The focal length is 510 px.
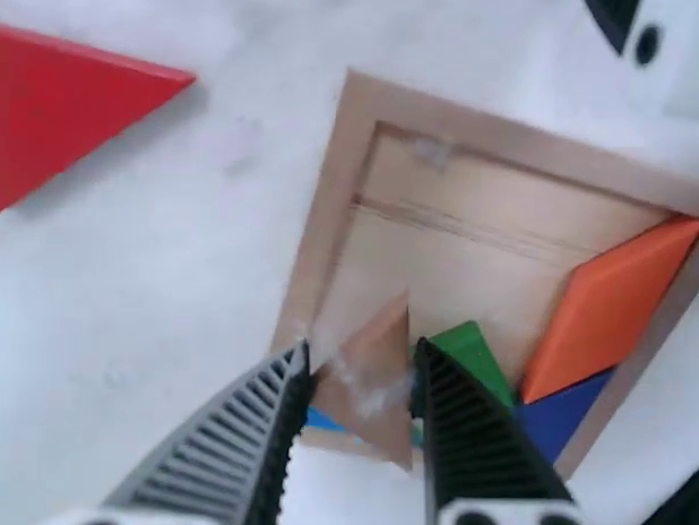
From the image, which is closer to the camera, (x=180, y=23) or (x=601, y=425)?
(x=180, y=23)

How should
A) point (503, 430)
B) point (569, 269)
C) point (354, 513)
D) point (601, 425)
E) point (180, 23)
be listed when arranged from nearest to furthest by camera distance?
1. point (503, 430)
2. point (180, 23)
3. point (569, 269)
4. point (601, 425)
5. point (354, 513)

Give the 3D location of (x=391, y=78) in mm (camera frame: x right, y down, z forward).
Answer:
(11, -49, 136)

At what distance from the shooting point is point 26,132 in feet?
0.450

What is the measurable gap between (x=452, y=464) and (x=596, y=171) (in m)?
0.100

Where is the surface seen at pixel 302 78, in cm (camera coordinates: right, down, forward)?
(-1.2, -4.9, 13.6)

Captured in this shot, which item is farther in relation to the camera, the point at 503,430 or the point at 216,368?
the point at 216,368

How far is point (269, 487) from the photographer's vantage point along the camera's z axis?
89 millimetres

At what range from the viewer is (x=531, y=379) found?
0.177m

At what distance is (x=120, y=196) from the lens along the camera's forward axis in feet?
0.504

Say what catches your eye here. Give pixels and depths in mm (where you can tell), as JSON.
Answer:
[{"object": "tan triangle", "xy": [377, 410]}, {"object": "red triangle", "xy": [60, 105], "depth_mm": 134}, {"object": "square wooden tray", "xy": [330, 216], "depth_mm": 154}]

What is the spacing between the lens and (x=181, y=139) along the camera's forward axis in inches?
5.71

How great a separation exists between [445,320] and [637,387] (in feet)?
0.257

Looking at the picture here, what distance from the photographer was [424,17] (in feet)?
0.422

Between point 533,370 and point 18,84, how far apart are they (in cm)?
17.5

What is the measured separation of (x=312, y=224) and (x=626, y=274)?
0.097 m

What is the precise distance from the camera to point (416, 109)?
0.139m

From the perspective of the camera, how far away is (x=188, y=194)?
0.502 ft
